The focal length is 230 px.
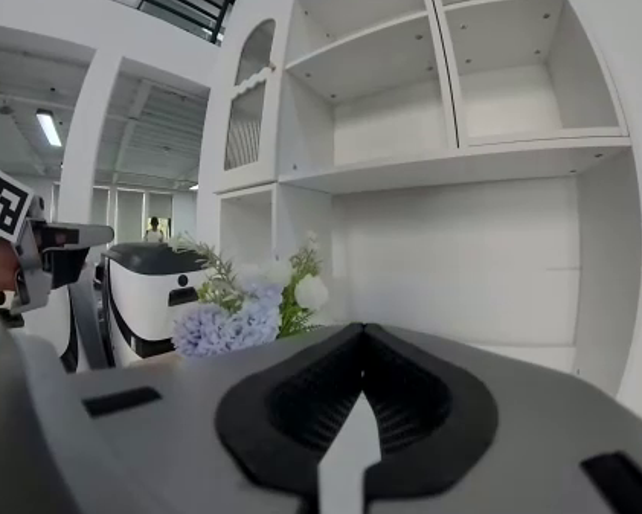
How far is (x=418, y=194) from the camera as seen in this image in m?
0.576

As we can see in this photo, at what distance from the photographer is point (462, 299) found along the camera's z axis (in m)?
0.538

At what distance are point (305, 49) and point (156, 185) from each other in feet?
18.051

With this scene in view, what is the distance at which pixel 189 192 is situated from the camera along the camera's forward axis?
16.363 feet

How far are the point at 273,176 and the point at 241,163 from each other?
150mm

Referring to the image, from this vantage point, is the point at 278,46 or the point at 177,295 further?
the point at 177,295

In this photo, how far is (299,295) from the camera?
0.233m

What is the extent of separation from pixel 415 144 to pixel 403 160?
25.9cm

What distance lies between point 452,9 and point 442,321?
2.435ft

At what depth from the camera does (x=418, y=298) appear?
0.616 metres

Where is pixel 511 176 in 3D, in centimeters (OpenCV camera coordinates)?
(42.3, -17.1, 38.4)

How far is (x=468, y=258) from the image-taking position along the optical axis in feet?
1.691

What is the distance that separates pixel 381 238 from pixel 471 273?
0.273m

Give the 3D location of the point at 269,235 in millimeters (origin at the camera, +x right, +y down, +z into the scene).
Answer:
(-191, -76, 855)

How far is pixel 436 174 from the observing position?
1.380ft

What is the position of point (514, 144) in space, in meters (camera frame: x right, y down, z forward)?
(0.281, -0.160, 0.237)

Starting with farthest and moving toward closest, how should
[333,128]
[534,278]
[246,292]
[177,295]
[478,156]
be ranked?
[177,295]
[333,128]
[534,278]
[478,156]
[246,292]

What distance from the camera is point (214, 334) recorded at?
18.6 cm

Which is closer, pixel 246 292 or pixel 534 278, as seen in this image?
pixel 246 292

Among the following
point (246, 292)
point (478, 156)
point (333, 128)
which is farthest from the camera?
point (333, 128)

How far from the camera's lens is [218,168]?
0.673 metres

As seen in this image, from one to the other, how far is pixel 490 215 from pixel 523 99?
320mm

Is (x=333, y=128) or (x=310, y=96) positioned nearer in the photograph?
(x=310, y=96)
